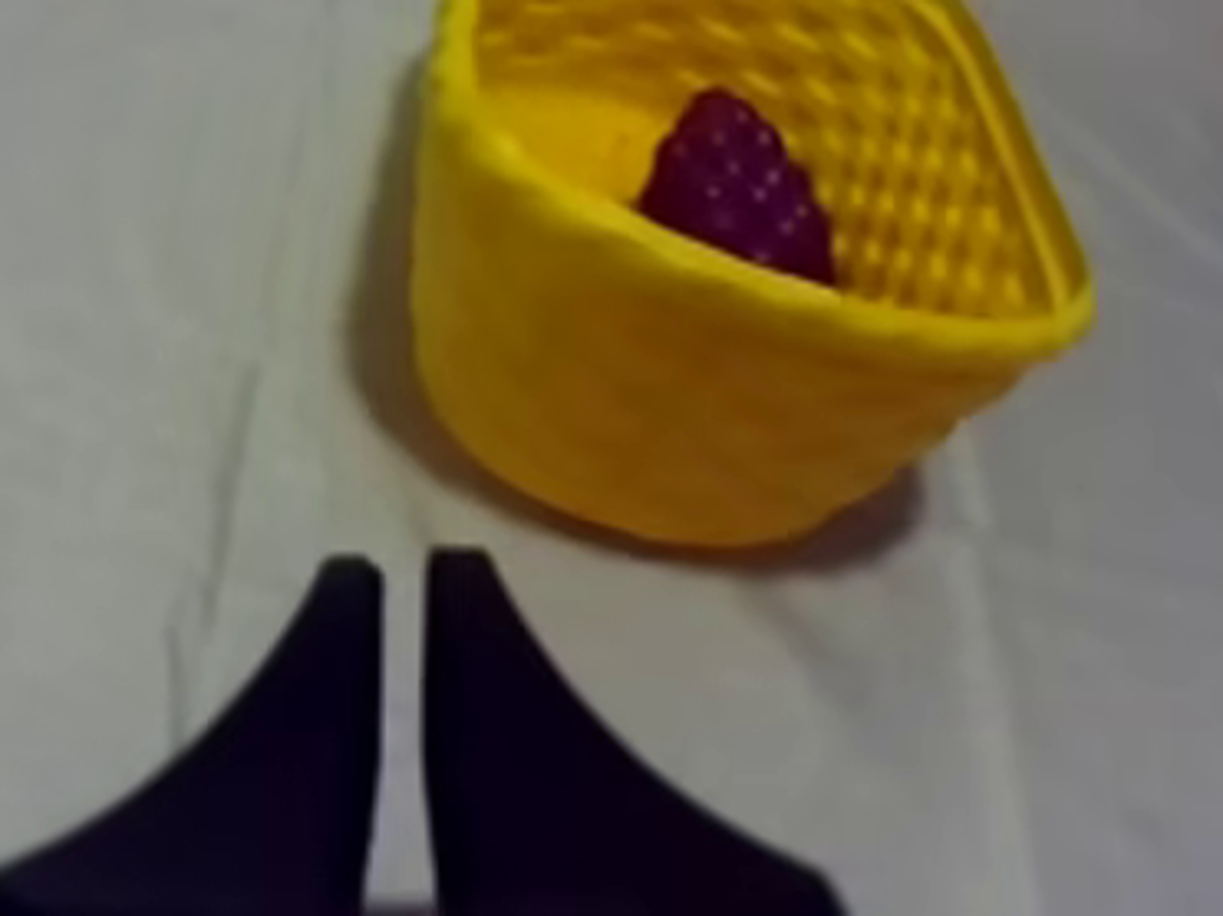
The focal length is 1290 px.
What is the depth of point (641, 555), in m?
0.339
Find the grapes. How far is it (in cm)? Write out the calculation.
Pixel: (743, 176)
Opposite edges: (661, 144), (826, 211)
Apparent size = sqrt((826 - 661)^2 + (211 - 144)^2) = 178 px
Physical size: about 5.9 cm
Distance = focal length * physical size / apparent size = 1290 * 5.9 / 178 = 42.8 cm
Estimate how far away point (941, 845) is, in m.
0.295
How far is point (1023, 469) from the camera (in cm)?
40.6
